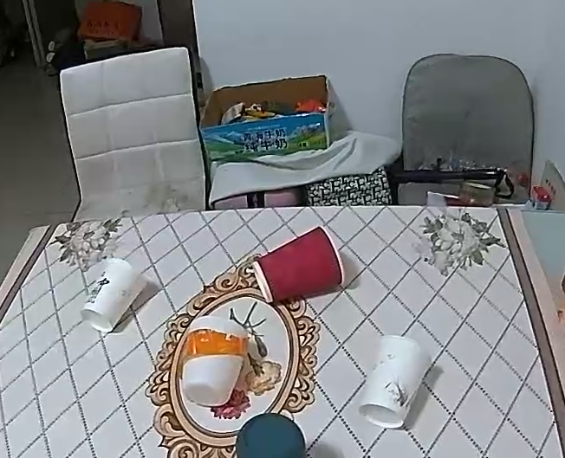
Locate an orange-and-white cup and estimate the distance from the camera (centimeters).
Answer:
(214, 361), 59.6 centimeters

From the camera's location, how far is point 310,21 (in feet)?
4.742

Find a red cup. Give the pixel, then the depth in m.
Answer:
(299, 270), 0.717 m

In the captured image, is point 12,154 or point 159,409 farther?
point 12,154

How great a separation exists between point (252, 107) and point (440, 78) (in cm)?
54.7

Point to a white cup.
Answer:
[394,383]

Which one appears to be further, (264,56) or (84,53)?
(84,53)

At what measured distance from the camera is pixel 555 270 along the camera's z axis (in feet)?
2.541

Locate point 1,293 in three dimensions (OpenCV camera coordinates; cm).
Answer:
(-48.9, 8.7, 83.3)

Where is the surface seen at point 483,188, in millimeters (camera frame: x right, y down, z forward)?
(557, -130, 1429)

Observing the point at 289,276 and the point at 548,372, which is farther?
the point at 289,276

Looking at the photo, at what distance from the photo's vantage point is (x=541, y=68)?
1.402 metres

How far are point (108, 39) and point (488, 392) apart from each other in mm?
4125

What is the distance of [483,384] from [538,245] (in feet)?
1.102

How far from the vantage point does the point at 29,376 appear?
67.6cm

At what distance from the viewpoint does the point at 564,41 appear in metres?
1.202

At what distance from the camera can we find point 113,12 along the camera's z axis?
12.851 ft

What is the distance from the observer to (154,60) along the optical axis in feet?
4.698

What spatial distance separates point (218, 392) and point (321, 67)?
1.163 meters

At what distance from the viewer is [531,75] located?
1446 mm
